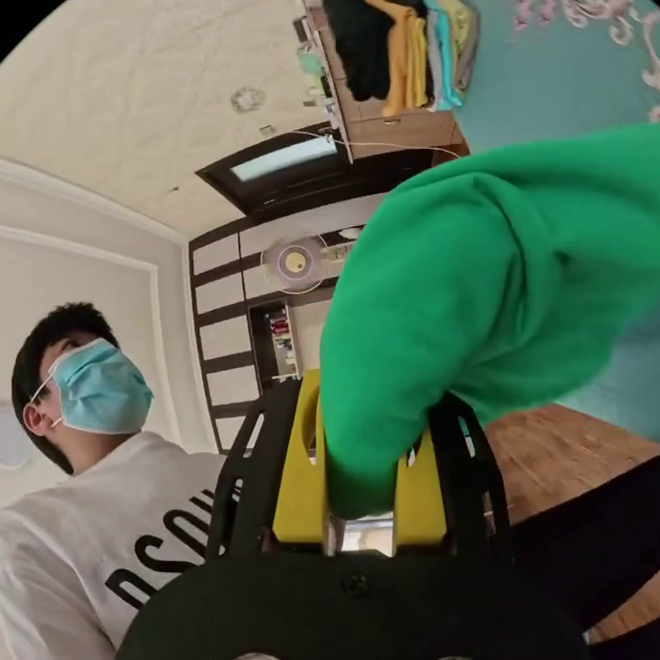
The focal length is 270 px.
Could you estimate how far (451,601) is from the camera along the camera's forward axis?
30mm

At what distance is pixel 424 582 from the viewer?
0.114 feet

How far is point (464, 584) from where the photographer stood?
0.033 metres

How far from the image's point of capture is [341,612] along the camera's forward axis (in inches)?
1.23

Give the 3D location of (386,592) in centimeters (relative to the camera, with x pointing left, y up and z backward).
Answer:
(-1.0, -4.9, -3.4)

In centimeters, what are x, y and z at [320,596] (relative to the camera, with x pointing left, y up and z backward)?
(0.3, -4.9, -3.4)

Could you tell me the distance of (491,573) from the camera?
0.033m

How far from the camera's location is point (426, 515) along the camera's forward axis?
5.4cm

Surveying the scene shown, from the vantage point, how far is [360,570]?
39 mm

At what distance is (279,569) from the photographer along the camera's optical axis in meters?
0.040

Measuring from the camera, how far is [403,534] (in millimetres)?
51
